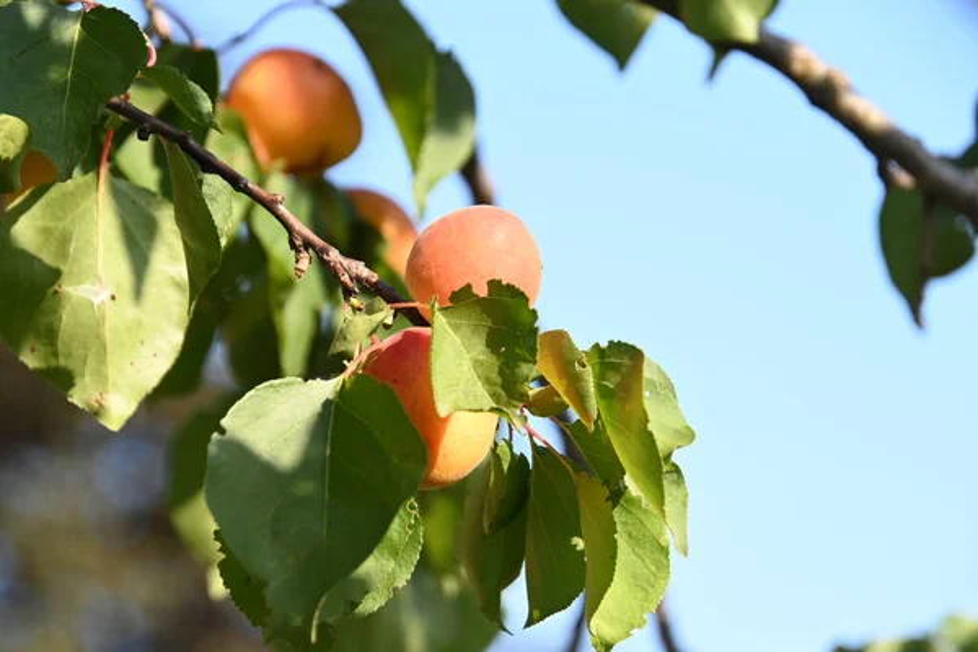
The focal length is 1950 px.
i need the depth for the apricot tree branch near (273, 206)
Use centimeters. Roughly 56.7 cm from the viewpoint.
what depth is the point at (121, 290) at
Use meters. I'd estimate 0.614 m.
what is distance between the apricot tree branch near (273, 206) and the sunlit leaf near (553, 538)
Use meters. About 0.127 m apart.
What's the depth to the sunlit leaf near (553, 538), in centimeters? I'd say 57.3 cm.
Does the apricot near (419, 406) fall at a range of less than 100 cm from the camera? yep
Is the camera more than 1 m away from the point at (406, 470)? nope
